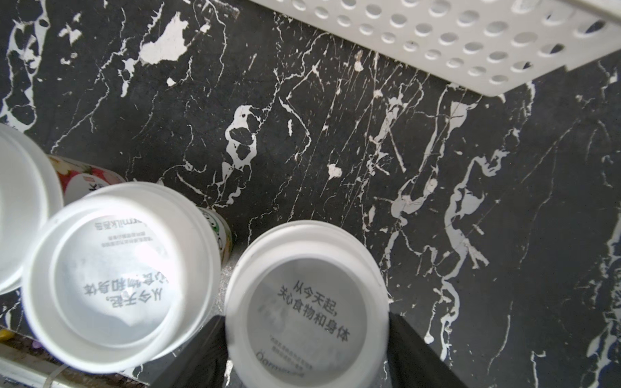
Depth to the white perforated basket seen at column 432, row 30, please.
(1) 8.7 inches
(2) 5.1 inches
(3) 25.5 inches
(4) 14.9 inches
2
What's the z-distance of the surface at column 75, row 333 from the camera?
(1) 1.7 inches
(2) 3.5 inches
2
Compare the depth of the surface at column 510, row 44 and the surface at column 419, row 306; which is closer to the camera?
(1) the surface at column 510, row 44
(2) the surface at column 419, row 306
1
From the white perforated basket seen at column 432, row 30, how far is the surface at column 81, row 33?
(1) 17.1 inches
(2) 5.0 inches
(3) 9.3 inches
3
